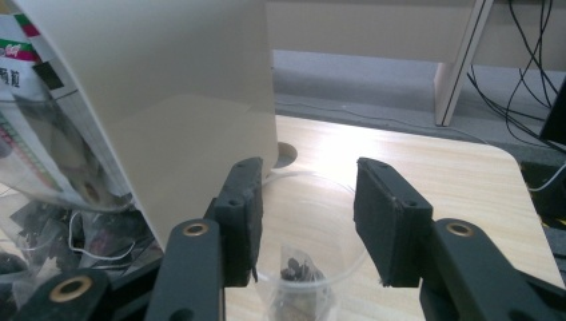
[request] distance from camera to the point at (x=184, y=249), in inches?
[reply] It's roughly 2.4 in from the lens.
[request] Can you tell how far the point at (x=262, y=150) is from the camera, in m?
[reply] About 0.255 m.
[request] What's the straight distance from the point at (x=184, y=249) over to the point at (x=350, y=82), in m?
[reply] I'd say 1.929 m.
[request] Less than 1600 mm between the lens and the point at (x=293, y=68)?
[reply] no
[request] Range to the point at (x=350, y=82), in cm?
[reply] Approximately 186.2 cm.
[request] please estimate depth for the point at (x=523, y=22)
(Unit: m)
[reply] The point at (x=523, y=22) sits about 1.118 m away.
